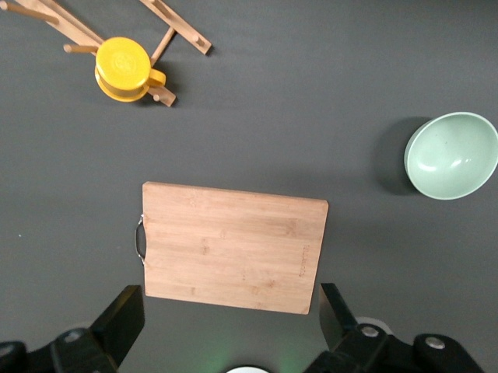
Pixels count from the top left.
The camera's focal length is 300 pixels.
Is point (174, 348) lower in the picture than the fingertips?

Yes.

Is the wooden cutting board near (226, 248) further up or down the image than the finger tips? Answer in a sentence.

The wooden cutting board near (226, 248) is further up in the image.

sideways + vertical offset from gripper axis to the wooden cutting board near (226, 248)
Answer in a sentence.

The in-plane displacement from the gripper axis to the wooden cutting board near (226, 248) amounts to 3.8 centimeters to the left and 8.3 centimeters down.

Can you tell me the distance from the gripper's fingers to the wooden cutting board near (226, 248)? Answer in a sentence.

The wooden cutting board near (226, 248) sits 40.7 centimeters from the gripper's fingertips.

